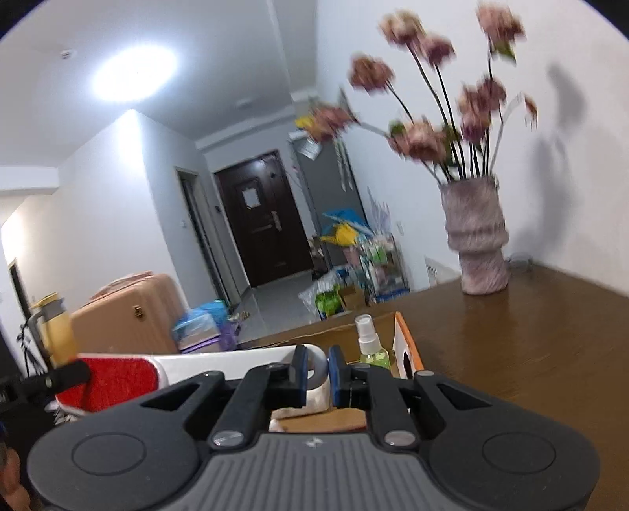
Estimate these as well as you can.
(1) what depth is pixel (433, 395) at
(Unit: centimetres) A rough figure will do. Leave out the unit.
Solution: 7
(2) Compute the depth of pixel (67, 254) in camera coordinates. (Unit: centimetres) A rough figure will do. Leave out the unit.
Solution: 250
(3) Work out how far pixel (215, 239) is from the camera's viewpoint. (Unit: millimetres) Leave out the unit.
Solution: 4034
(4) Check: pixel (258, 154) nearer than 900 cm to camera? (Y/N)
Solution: Y.
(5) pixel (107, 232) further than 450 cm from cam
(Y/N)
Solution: N.
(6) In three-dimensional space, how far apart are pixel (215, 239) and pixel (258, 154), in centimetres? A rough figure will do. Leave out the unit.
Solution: 160
